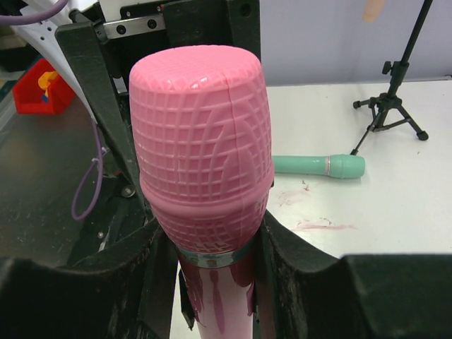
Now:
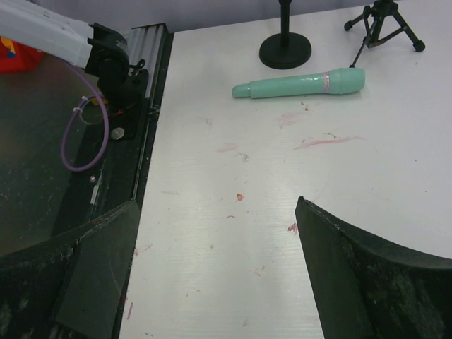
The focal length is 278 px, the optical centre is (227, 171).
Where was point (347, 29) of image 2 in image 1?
[355, 107]
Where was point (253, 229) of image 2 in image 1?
hidden
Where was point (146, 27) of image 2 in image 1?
hidden
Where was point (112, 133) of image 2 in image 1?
[123, 190]
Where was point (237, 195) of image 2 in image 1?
hidden
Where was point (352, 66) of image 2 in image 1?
[355, 150]
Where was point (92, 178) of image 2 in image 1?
[100, 234]
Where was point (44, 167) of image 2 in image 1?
[58, 215]
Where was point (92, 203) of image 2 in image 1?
hidden
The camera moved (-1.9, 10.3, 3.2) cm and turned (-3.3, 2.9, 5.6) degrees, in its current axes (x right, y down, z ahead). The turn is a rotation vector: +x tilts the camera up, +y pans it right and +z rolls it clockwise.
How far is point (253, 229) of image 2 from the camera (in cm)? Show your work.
Same point in image 1: hidden, so can't triangulate
Depth ≈ 39.8 cm
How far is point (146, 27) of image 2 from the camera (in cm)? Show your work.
Same point in image 1: hidden, so can't triangulate
Depth ≈ 74.0 cm
